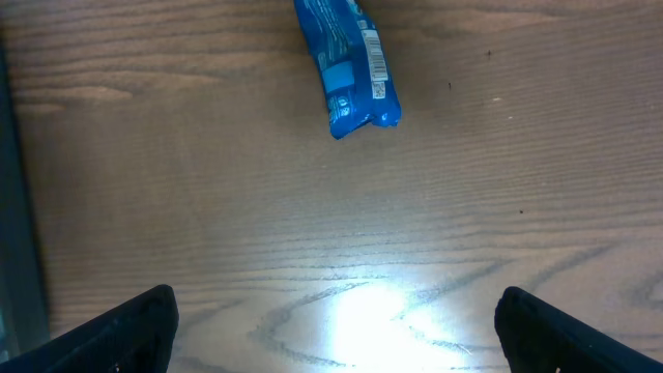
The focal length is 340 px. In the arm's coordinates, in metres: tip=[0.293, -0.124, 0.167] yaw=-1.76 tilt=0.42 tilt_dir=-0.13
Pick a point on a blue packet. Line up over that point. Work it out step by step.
Blue packet: pixel (339, 30)
Where the gripper would land: (339, 221)
Gap right in the picture ≈ 0.000 m
Gap up in the picture ≈ 0.138 m
Picture right, in the arm's axes = (cos(yaw), sin(yaw)) = (cos(-1.76), sin(-1.76)) = (-0.188, -0.982)
Picture up, in the arm's axes = (-sin(yaw), cos(yaw)) = (0.982, -0.188)
Move = gap right * picture right + gap up * picture up = 0.000 * (-0.188, -0.982) + 0.138 * (0.982, -0.188) = (0.136, -0.026) m
Goal = tip + move = (0.293, -0.124) + (0.136, -0.026) = (0.429, -0.150) m
Length of the move = sqrt(0.136^2 + (-0.026)^2) = 0.138 m
Already lined up (within 0.02 m)? 0.138 >= 0.02, so no
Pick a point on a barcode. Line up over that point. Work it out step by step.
Barcode: pixel (371, 40)
Where the gripper would land: (339, 221)
Gap right in the picture ≈ 0.022 m
Gap up in the picture ≈ 0.131 m
Picture right, in the arm's axes = (cos(yaw), sin(yaw)) = (cos(-1.76), sin(-1.76)) = (-0.188, -0.982)
Picture up, in the arm's axes = (-sin(yaw), cos(yaw)) = (0.982, -0.188)
Move = gap right * picture right + gap up * picture up = 0.022 * (-0.188, -0.982) + 0.131 * (0.982, -0.188) = (0.125, -0.046) m
Goal = tip + move = (0.293, -0.124) + (0.125, -0.046) = (0.418, -0.170) m
Length of the move = sqrt(0.125^2 + (-0.046)^2) = 0.133 m
Already lined up (within 0.02 m)? 0.133 >= 0.02, so no
